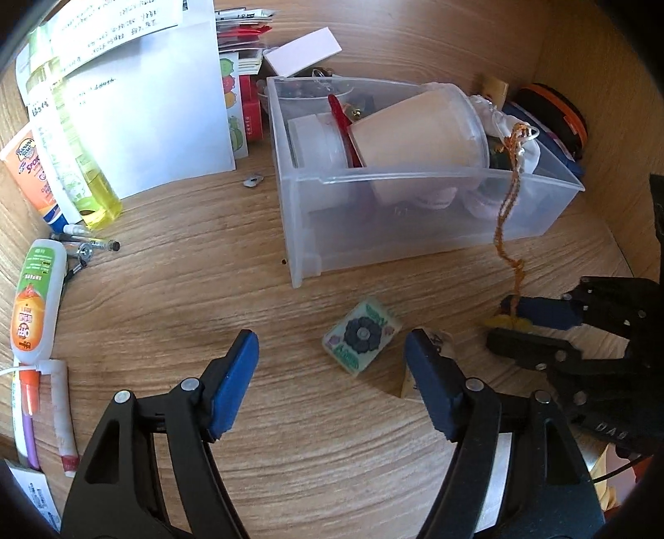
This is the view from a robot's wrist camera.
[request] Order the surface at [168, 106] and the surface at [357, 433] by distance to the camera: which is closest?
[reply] surface at [357, 433]
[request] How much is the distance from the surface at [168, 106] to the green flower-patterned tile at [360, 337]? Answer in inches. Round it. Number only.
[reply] 9
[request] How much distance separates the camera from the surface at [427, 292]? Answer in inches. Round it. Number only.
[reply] 6
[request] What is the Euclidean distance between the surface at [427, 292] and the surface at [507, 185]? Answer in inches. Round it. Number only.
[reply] 3
